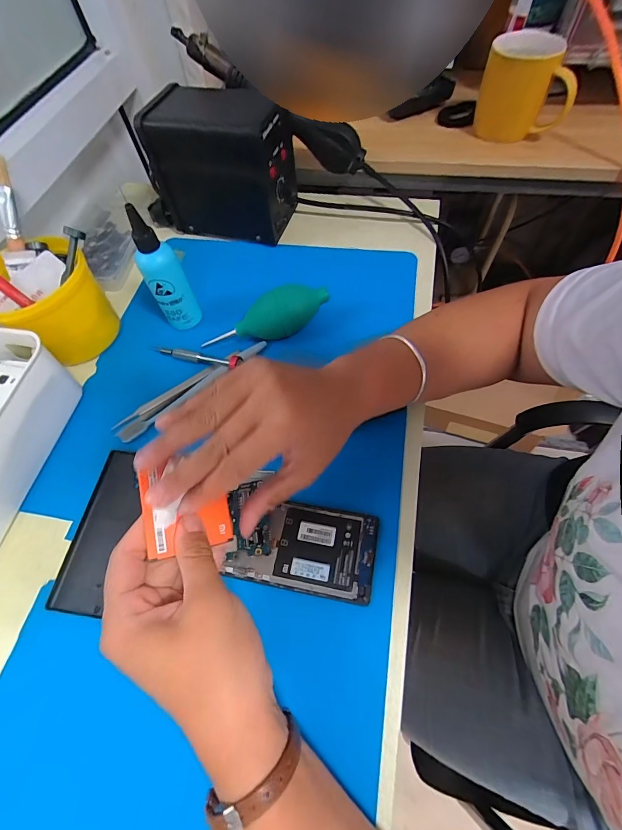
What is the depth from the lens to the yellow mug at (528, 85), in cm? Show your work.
Edges: (524, 29), (524, 139)
True span across the line of sight: about 14.6 cm
Span in pixels = 139 - 29 = 110 px
Focal length: about 360 px
Distance = focal length * true span / span in pixels = 360 * 14.6 / 110 = 47.8 cm
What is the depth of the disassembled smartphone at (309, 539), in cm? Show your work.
Edges: (228, 507), (377, 540)
True span across the line of sight: about 12.8 cm
Span in pixels = sqrt((377 - 228)^2 + (540 - 507)^2) = 153 px
Distance = focal length * true span / span in pixels = 360 * 12.8 / 153 = 30.1 cm
